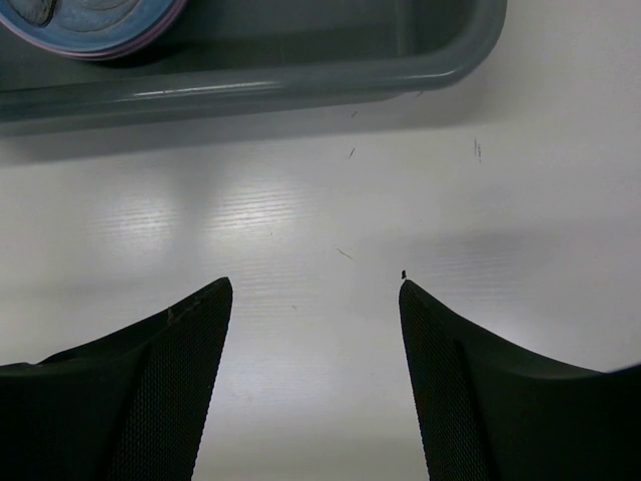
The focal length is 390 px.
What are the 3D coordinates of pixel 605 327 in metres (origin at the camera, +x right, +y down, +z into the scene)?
(0.267, 0.087, 0.376)

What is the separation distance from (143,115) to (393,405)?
37.0cm

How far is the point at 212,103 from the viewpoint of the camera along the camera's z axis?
24.6 centimetres

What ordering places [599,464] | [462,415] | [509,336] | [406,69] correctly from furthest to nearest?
[509,336]
[406,69]
[462,415]
[599,464]

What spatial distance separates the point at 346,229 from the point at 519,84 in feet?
0.696

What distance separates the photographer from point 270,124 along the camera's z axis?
37.7 cm

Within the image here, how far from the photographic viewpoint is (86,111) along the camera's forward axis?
0.246 metres

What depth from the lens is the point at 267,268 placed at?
387 mm

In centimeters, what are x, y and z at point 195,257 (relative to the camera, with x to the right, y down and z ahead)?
(-13.3, 1.9, 38.9)

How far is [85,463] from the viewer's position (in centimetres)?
6.6

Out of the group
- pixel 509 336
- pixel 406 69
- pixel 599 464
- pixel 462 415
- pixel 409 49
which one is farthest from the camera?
pixel 509 336

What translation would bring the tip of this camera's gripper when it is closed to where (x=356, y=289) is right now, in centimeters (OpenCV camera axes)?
(3.2, 3.1, 23.5)

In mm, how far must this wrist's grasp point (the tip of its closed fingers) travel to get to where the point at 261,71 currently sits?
153

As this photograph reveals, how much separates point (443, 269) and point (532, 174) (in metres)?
0.122

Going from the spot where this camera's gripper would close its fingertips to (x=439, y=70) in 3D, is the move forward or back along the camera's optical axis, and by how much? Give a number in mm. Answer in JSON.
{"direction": "forward", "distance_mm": 79}

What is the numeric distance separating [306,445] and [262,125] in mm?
322

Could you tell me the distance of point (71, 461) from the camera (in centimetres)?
6.3

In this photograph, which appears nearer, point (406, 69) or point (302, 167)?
point (406, 69)

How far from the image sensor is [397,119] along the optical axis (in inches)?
14.65

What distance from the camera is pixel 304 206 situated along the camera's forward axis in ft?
1.250

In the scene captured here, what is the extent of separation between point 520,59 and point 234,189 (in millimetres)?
296

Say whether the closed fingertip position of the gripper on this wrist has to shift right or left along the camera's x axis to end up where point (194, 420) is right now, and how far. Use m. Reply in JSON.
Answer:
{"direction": "left", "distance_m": 0.032}

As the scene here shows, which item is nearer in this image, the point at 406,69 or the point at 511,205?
the point at 406,69

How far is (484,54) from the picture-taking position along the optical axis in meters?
0.226

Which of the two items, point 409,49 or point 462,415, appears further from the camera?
point 409,49

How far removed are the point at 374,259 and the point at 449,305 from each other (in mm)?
86

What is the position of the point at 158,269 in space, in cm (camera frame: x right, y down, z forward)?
(-17.1, 3.1, 39.2)
